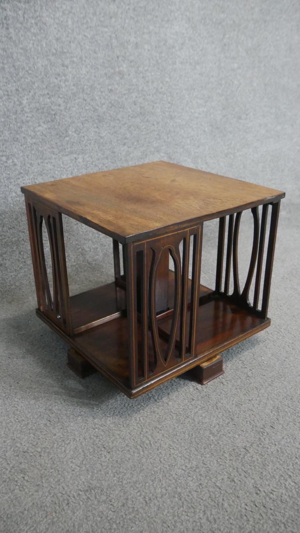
* **the curved fret cutout seen at 153,301 aperture needed:** 0.2 feet
* **longest extent of the square wooden top seen at 149,199:** 1.8 feet
* **camera range to the square wooden top seen at 149,199:** 5.0 feet
* **the fretwork panel seen at 148,304 depth from viewpoint:** 4.7 feet
* **the wooden foot block seen at 79,364 camera depth:** 5.1 feet
